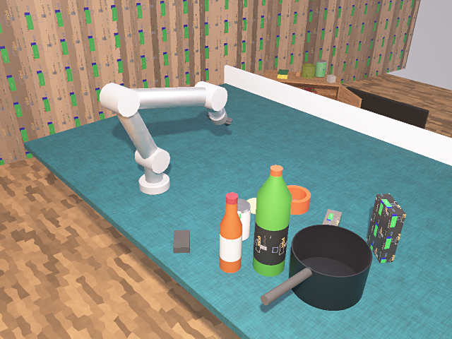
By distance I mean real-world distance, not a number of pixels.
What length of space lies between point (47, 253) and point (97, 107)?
4.991 feet

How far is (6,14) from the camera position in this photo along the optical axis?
3.017 metres

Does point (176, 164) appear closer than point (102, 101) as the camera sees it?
No

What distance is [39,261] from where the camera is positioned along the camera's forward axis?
2.490 metres

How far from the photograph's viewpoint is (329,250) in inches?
47.47

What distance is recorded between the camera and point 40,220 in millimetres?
2825

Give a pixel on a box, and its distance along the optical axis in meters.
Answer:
(385, 227), 1.166 meters

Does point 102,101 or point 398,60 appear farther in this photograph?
point 398,60

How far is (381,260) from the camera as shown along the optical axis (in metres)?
1.206

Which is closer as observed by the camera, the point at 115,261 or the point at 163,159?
the point at 163,159

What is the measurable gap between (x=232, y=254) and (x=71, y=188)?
2.397 feet

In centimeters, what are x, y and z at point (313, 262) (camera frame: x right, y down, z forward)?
(24.5, 25.9, 120.3)

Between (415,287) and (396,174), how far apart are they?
1.984ft

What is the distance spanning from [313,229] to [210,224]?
33.8 cm

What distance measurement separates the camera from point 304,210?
1404mm

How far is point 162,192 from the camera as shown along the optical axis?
1.493 meters

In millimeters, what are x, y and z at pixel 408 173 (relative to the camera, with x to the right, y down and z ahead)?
(696, 15, 1643)

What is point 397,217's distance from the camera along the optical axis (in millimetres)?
1131
